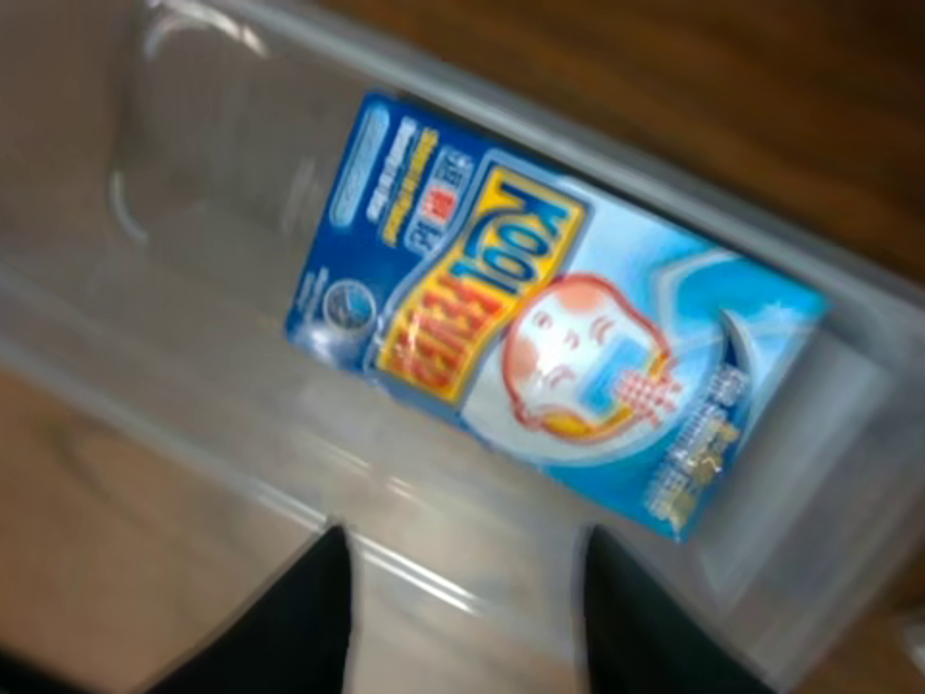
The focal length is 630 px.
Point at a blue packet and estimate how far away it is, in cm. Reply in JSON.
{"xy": [534, 307], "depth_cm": 22.1}
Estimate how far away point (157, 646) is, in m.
0.35
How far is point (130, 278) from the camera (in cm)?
29.2
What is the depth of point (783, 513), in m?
0.26
